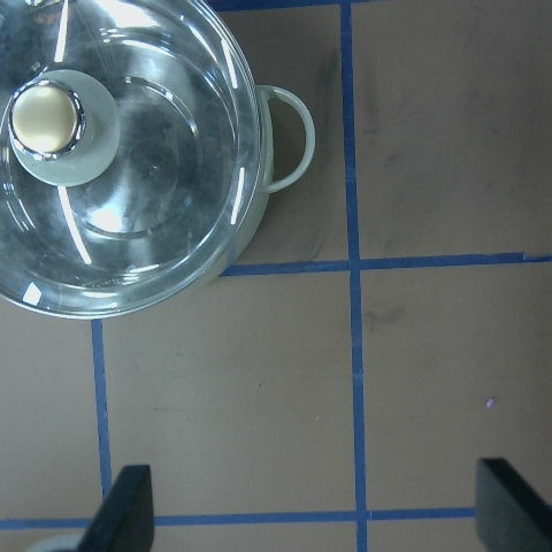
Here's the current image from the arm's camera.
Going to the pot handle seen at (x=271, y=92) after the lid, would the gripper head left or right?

right

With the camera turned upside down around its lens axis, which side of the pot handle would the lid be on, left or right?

right

